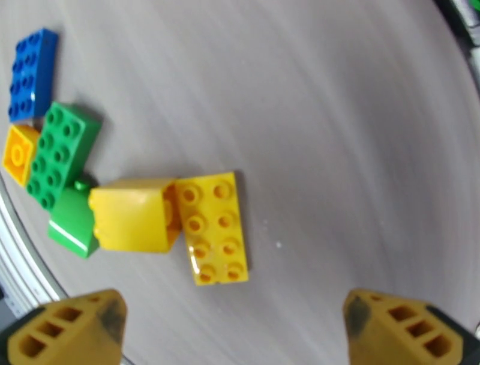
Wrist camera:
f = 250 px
Would a rule saying the gripper must be to the left of the green brick located at (72, 226), in the camera's view, be satisfied?
A) no
B) yes
A
To switch this shot from landscape to portrait, suppose you rotate it a quarter turn to the right, clockwise. Would the green brick located at (72, 226) then sit above or below the flat yellow brick located at (213, 227)?
A) below
B) above
B
If a tracker's offset is estimated x minus true x (rightward positive), and it put the estimate on the flat yellow brick located at (213, 227) when the truth was the sloped yellow brick located at (132, 212), is the offset positive or negative?
A) negative
B) positive
B
